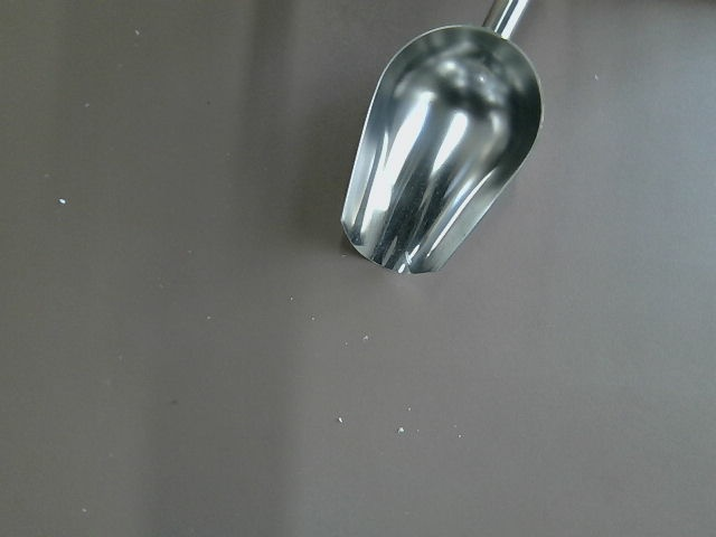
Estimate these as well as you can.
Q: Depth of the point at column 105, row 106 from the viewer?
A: ~13.1 in
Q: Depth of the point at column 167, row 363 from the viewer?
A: ~13.0 in
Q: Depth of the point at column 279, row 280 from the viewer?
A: ~13.1 in
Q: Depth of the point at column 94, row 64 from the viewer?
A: ~13.1 in
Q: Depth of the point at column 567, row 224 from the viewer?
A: ~13.2 in
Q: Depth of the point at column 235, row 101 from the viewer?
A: ~13.1 in
